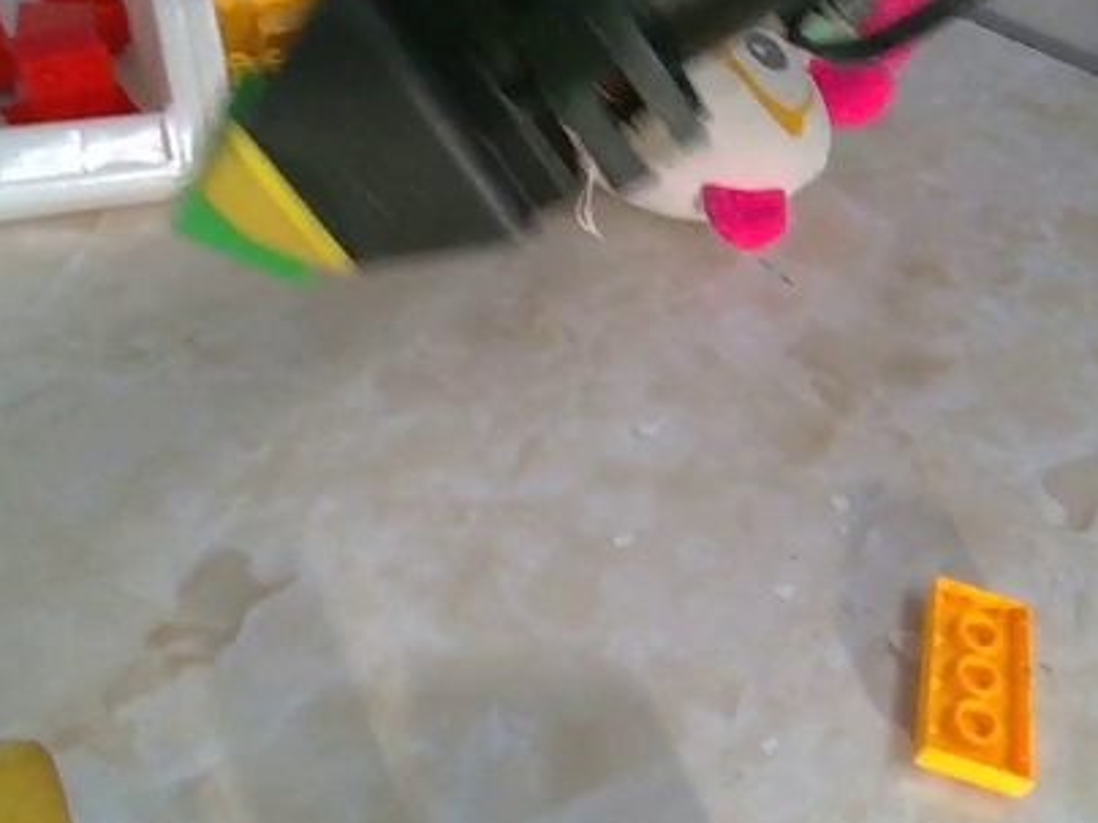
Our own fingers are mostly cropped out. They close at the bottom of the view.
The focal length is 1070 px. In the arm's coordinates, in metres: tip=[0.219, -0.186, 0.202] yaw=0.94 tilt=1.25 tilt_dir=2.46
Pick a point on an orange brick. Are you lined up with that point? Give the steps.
Orange brick: pixel (977, 658)
Going straight down, the gripper lands: below the image
Offset right in the image ≈ 0.146 m
Offset up in the image ≈ 0.140 m
Image right, in the arm's axes = (cos(yaw), sin(yaw)) = (cos(0.94), sin(0.94)) = (0.590, 0.808)
Image up, in the arm's axes = (-sin(yaw), cos(yaw)) = (-0.808, 0.590)
Move = offset right × image right + offset up × image up = 0.146 × (0.590, 0.808) + 0.140 × (-0.808, 0.590) = (-0.027, 0.201) m
Target = tip + move = (0.219, -0.186) + (-0.027, 0.201) = (0.192, 0.015) m
Length of the move = √((-0.027)² + 0.201²) = 0.203 m
Lined up (within 0.02 m)? 0.203 ≥ 0.02, so no
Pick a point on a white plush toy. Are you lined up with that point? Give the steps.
White plush toy: pixel (778, 101)
Going straight down, the gripper lands: below the image
Offset right in the image ≈ 0.089 m
Offset up in the image ≈ 0.352 m
Image right, in the arm's axes = (cos(yaw), sin(yaw)) = (cos(0.94), sin(0.94)) = (0.590, 0.808)
Image up, in the arm's axes = (-sin(yaw), cos(yaw)) = (-0.808, 0.590)
Move = offset right × image right + offset up × image up = 0.089 × (0.590, 0.808) + 0.352 × (-0.808, 0.590) = (-0.232, 0.280) m
Target = tip + move = (0.219, -0.186) + (-0.232, 0.280) = (-0.013, 0.094) m
Length of the move = √((-0.232)² + 0.280²) = 0.364 m
Lined up (within 0.02 m)? 0.364 ≥ 0.02, so no
